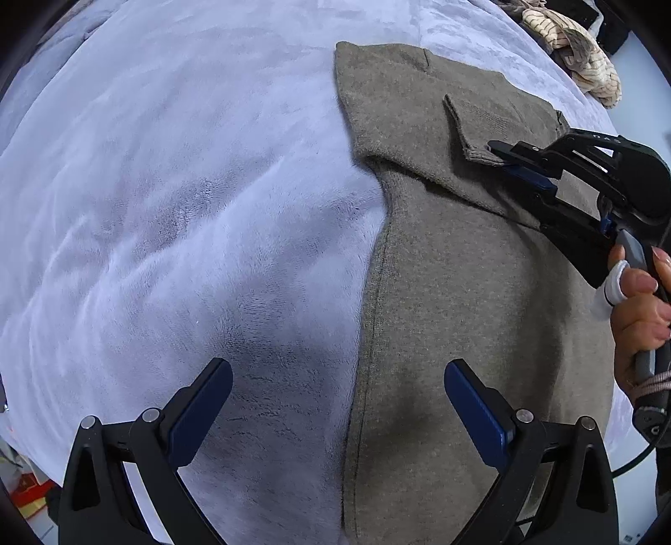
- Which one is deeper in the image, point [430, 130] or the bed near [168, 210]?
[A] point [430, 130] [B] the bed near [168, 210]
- [A]
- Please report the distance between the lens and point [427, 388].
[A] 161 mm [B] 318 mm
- [A]
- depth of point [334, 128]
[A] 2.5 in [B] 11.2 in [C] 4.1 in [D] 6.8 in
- [D]
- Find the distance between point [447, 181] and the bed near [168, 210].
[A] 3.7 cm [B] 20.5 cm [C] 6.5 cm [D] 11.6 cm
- [B]
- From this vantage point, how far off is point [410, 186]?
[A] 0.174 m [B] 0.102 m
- [A]
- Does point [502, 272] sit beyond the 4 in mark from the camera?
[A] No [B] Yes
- [B]
